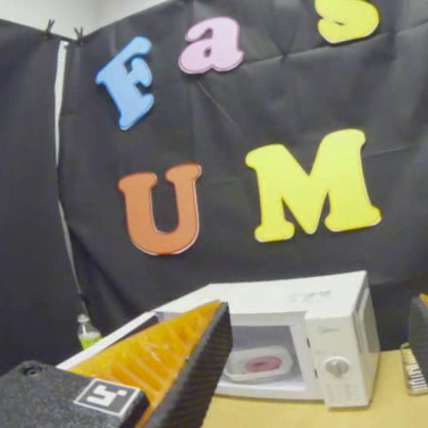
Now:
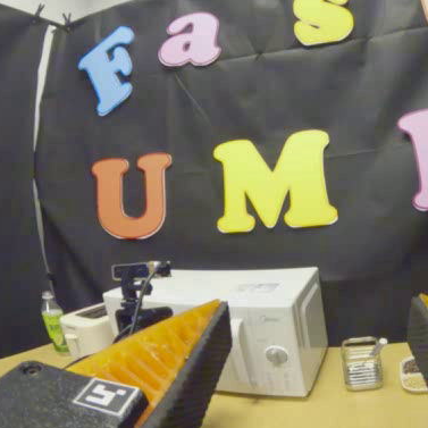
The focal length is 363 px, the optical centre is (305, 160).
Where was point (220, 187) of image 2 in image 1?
[255, 195]
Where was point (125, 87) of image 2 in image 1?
[146, 99]
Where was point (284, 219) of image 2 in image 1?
[325, 224]
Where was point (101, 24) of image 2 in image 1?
[115, 36]
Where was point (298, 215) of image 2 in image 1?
[339, 218]
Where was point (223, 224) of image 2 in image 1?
[260, 233]
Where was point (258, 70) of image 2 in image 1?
[284, 72]
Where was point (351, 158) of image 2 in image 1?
[390, 155]
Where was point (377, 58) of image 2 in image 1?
[406, 51]
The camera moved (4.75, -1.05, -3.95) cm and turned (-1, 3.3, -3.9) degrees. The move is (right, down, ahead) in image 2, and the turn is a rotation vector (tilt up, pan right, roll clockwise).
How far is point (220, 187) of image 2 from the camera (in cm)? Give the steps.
Same point in image 1: (255, 195)
Lens distortion: too large to triangulate
Depth by eye ≈ 105.8 cm
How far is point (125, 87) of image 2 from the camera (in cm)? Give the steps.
Same point in image 1: (146, 99)
Lens distortion: too large to triangulate
Depth by eye ≈ 115.5 cm
